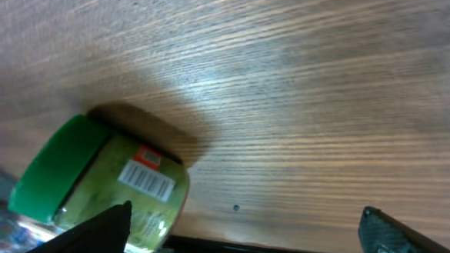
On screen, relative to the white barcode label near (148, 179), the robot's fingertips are lower.
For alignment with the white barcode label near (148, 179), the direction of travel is left.
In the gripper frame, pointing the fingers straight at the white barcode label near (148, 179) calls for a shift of 61mm left and 25mm down.
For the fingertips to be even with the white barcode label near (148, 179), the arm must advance 57mm.
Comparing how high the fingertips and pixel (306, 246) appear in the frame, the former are higher.
